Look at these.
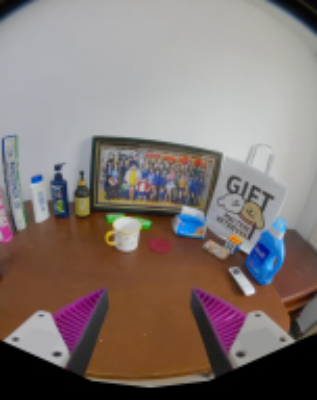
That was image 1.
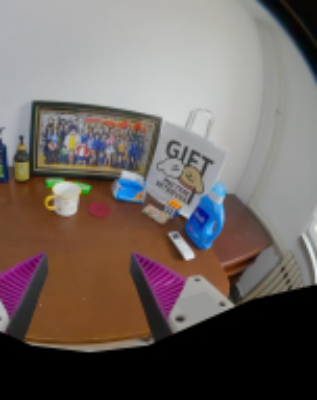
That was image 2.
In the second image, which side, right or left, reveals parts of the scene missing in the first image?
right

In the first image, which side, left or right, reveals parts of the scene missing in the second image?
left

